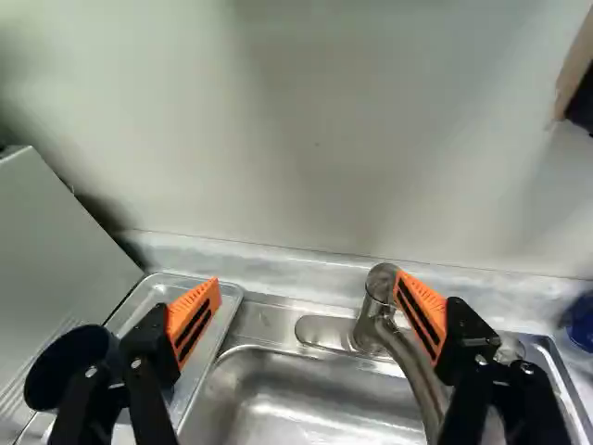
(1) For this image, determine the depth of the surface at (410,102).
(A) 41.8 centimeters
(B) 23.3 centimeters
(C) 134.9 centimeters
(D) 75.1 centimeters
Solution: B
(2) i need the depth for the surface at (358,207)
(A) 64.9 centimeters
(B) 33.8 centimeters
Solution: B
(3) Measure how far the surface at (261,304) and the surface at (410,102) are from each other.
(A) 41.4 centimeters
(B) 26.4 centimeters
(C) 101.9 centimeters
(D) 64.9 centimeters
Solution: A
